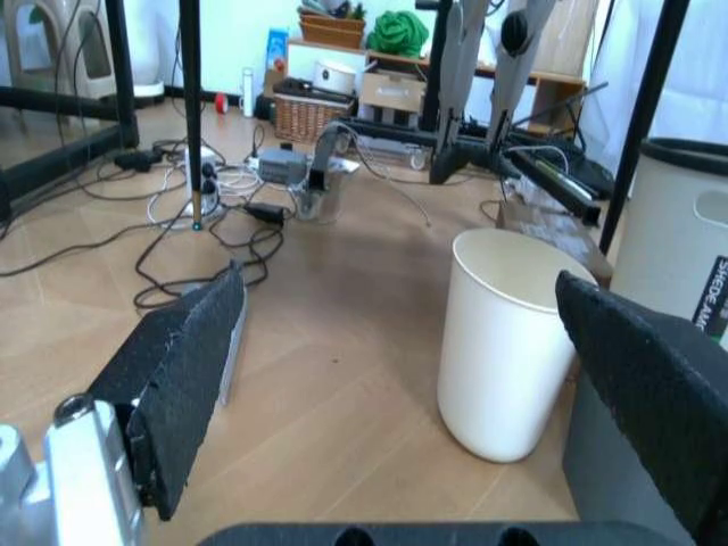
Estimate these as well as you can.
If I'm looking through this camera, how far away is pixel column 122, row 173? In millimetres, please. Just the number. 1426
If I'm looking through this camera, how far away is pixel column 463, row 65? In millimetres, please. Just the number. 1093
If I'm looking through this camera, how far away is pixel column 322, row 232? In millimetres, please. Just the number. 1252
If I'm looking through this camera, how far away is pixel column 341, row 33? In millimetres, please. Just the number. 2181
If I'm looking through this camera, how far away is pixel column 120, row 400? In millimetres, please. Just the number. 66
